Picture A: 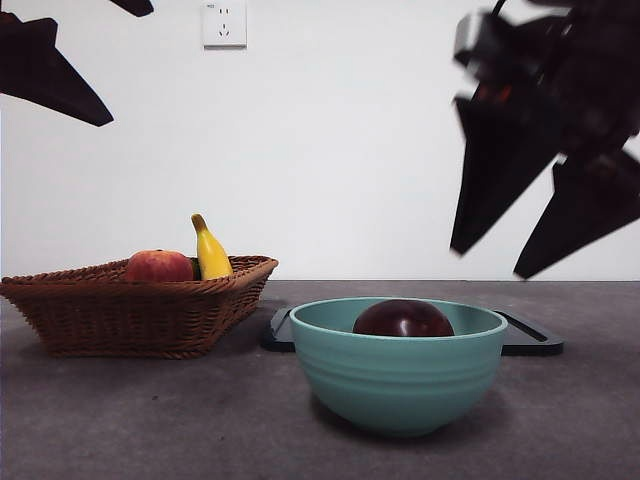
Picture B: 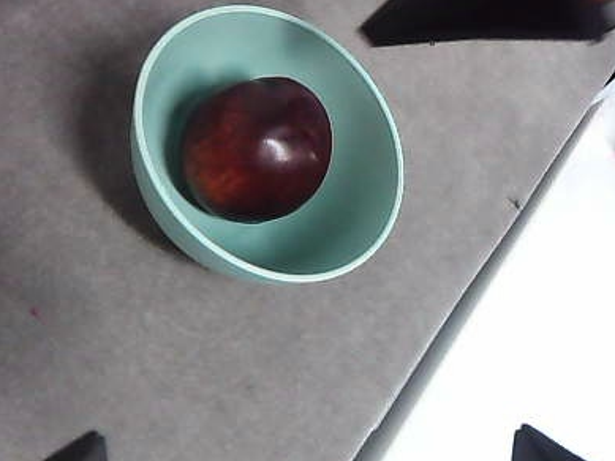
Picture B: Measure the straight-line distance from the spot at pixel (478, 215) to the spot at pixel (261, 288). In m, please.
0.147 m
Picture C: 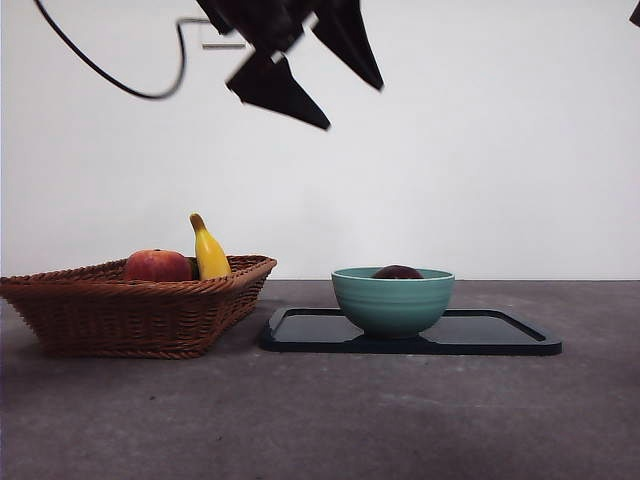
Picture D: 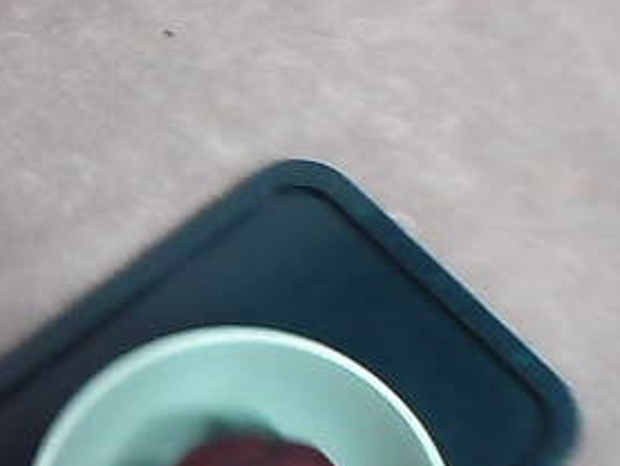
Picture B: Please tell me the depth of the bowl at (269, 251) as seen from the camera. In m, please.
0.327 m
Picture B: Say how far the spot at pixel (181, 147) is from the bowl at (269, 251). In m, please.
0.061 m
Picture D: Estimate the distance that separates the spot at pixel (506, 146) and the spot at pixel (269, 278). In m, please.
0.134 m
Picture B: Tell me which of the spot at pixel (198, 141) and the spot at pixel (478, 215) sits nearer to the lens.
The spot at pixel (198, 141)
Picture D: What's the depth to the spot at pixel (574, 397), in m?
0.391 m
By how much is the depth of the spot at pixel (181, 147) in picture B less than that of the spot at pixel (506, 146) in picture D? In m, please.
0.134 m
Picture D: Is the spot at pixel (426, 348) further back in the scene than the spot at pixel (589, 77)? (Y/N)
N
